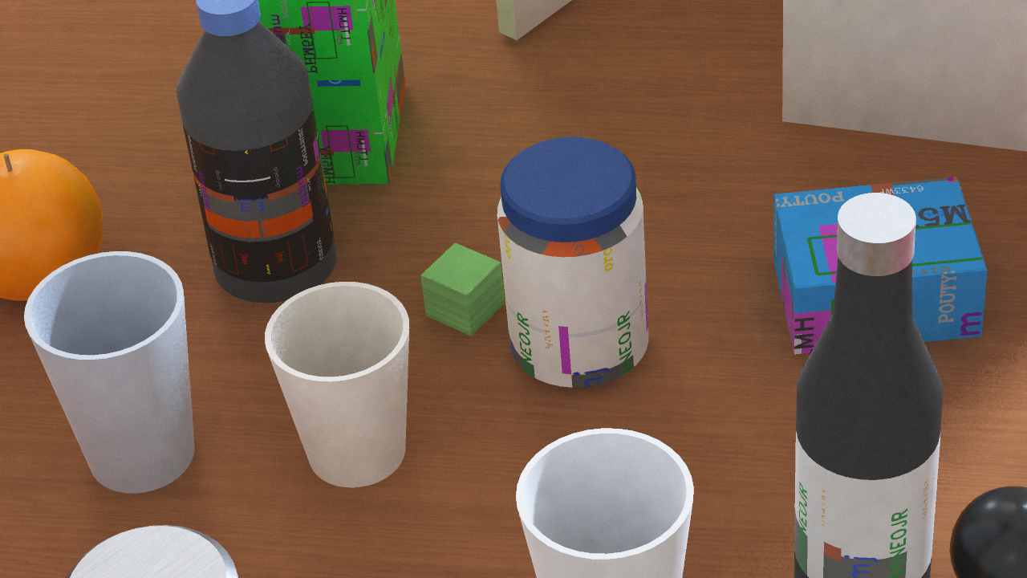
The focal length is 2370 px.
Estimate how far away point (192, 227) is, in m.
1.302
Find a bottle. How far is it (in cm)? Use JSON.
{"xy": [868, 411], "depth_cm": 95.2}
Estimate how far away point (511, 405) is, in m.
1.182
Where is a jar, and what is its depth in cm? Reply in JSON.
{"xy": [574, 262], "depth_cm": 112.4}
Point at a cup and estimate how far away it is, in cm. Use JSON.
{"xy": [351, 407], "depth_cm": 110.1}
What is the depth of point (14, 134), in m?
1.376
